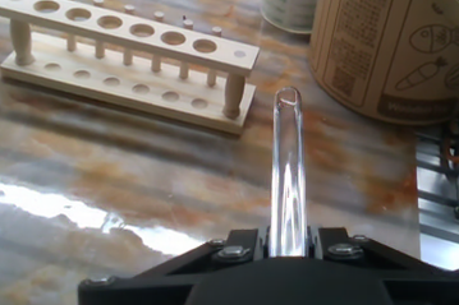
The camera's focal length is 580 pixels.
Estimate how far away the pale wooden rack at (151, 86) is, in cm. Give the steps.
True size ≈ 23.4 cm
Edges: (10, 27), (254, 87)
Size in the image = sqrt((254 - 10)^2 + (87 - 27)^2) = 251 px
Depth = focal length * true size / size in the image = 580 * 23.4 / 251 = 54.1 cm
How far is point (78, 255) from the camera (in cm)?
42.6
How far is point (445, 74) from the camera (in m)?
0.567
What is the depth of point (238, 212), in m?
0.483
